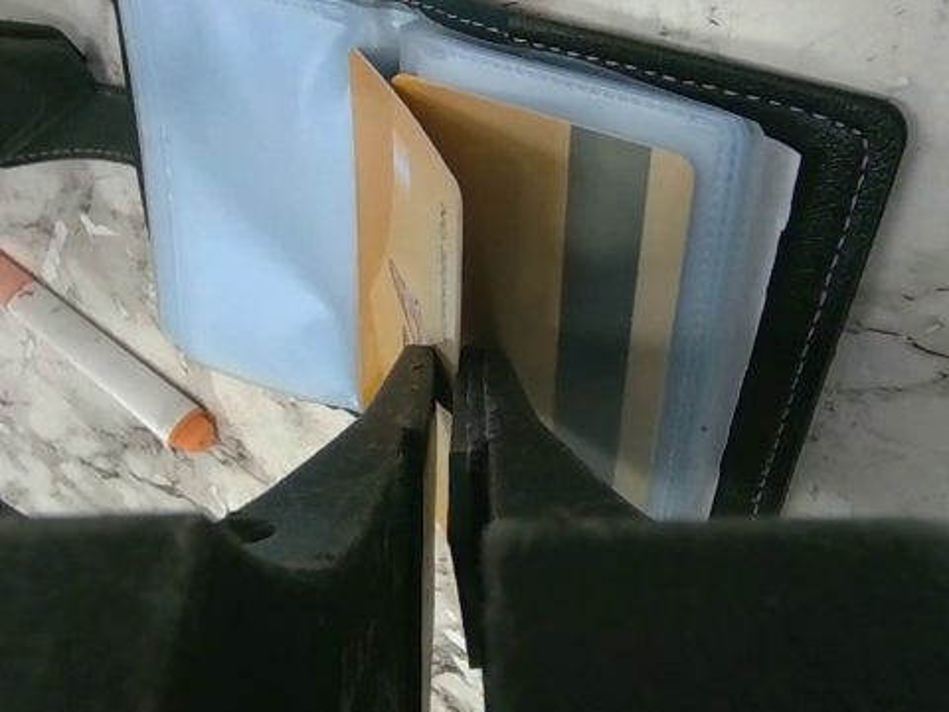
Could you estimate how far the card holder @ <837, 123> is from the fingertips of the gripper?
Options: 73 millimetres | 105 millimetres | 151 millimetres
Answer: 73 millimetres
